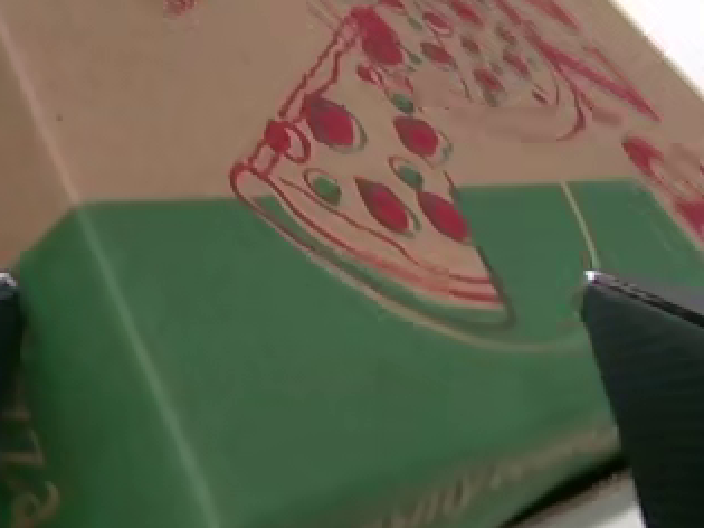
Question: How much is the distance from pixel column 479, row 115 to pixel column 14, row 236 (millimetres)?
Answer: Approx. 99 mm

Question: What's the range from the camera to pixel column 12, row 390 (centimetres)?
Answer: Approx. 9.9 cm

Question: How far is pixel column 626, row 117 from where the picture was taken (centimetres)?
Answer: Approx. 21.7 cm

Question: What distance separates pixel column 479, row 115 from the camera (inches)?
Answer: Approx. 6.9 in

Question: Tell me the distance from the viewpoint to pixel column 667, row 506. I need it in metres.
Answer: Approx. 0.093 m

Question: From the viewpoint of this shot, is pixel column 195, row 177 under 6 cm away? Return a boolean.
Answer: False

